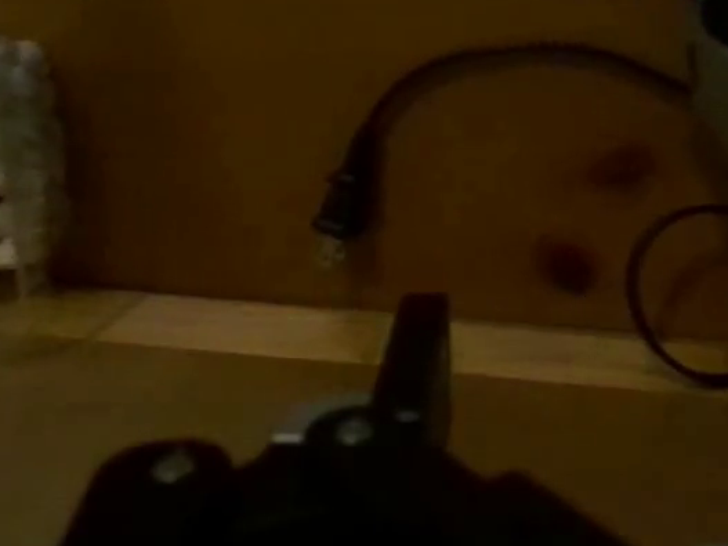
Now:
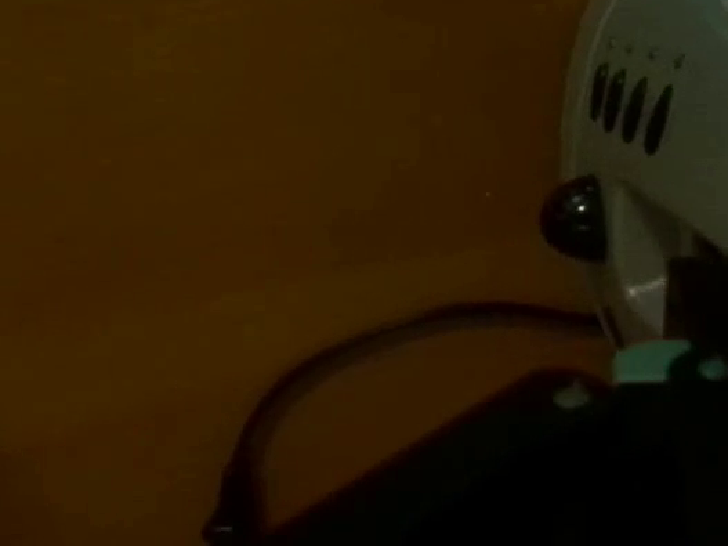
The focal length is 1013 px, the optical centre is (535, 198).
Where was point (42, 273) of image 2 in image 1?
out of view
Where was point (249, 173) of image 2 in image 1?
out of view
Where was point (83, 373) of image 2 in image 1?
[266, 18]
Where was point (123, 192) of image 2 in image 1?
out of view
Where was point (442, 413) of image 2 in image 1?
[540, 137]
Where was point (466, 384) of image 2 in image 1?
[566, 116]
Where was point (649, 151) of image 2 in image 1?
out of view
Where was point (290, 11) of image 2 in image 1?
out of view
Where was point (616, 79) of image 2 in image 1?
out of view
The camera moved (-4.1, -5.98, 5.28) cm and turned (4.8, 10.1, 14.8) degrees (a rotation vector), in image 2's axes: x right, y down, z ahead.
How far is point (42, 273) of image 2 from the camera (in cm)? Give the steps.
Same point in image 1: out of view, so can't triangulate
Estimated depth ≈ 33.3 cm
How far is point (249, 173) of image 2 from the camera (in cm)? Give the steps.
Same point in image 1: out of view, so can't triangulate
Estimated depth ≈ 33.5 cm
